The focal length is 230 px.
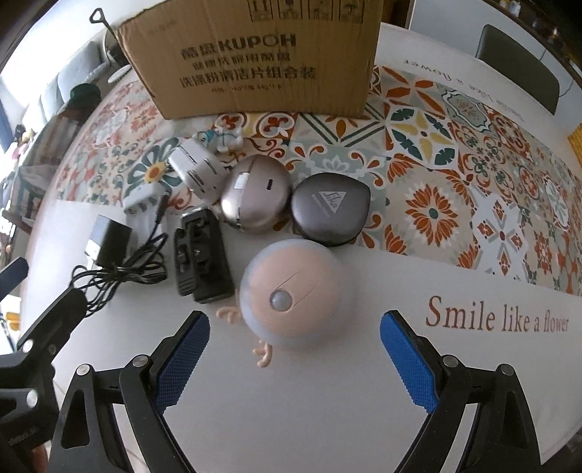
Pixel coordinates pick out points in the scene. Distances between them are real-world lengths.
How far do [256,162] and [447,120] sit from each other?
0.242 meters

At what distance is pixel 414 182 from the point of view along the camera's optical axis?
7.13 inches

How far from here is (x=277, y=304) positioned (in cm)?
12.4

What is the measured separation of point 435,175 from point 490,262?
0.097 m

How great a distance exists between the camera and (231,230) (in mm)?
178

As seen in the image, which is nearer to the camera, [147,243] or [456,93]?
[147,243]

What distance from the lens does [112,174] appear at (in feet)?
0.723

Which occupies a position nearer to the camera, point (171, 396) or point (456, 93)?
point (171, 396)

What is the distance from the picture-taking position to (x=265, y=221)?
157mm

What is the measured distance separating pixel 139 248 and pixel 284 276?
4.83 inches

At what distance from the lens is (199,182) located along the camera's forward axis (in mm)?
154

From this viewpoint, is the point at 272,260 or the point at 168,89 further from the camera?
the point at 168,89

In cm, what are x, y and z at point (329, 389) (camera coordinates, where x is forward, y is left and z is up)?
(13.3, -2.6, -10.6)

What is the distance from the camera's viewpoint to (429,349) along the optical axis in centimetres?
6.9

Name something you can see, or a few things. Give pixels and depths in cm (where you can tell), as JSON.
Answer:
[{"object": "metallic rounded case", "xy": [254, 195], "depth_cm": 15.4}, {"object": "patterned mat", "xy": [459, 173], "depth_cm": 18.3}, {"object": "chair", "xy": [515, 64]}, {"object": "black block", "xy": [203, 255], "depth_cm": 14.3}, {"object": "dark grey case", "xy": [330, 208], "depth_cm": 14.8}, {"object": "small blue-white figurine", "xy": [222, 139], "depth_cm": 19.1}]

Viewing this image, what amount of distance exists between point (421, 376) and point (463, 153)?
9.53 inches

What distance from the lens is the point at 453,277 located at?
0.150 meters

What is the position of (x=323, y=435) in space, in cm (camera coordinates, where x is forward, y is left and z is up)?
(11.9, -2.4, -14.3)
